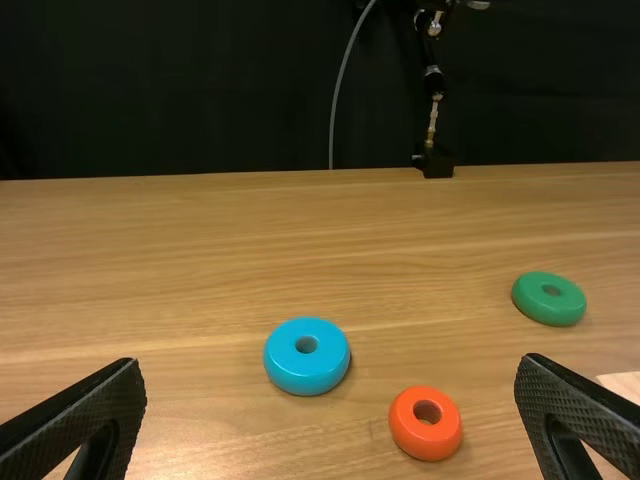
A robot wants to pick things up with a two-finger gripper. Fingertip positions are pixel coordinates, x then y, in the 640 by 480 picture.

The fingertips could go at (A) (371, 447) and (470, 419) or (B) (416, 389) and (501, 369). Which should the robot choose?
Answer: A

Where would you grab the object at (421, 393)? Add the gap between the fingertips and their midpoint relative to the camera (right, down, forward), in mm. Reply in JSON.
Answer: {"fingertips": [[371, 410], [478, 453]], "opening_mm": 66, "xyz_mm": [61, 118, 237]}

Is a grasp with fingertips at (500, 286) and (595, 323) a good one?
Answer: Yes

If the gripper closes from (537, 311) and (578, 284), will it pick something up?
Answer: No

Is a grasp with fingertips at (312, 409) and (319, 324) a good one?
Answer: Yes

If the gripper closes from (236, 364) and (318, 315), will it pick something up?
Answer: No

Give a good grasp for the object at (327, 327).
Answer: [[250, 361], [363, 361]]

